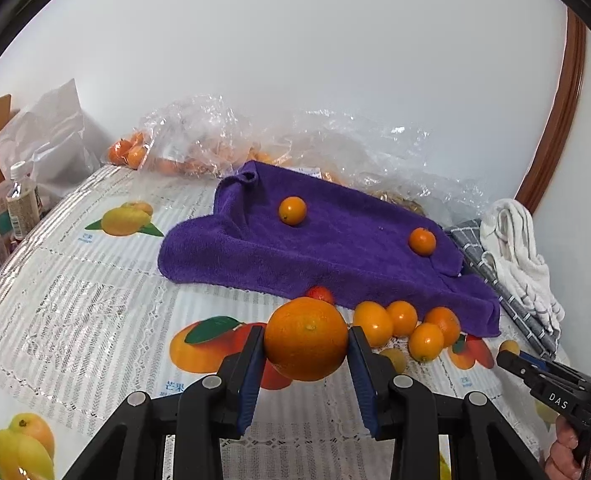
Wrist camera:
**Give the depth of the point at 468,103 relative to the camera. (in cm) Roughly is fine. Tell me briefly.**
The point at 468,103 has a depth from the camera of 42 cm.

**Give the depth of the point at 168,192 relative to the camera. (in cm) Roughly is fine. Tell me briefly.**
The point at 168,192 has a depth from the camera of 29 cm.

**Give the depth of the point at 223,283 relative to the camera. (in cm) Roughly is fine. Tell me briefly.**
The point at 223,283 has a depth from the camera of 19 cm.

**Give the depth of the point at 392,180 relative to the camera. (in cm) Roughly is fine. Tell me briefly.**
The point at 392,180 has a depth from the camera of 41 cm.

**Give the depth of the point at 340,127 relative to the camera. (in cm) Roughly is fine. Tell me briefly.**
The point at 340,127 has a depth from the camera of 42 cm.

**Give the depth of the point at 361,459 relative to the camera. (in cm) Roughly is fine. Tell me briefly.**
The point at 361,459 has a depth from the camera of 11 cm.

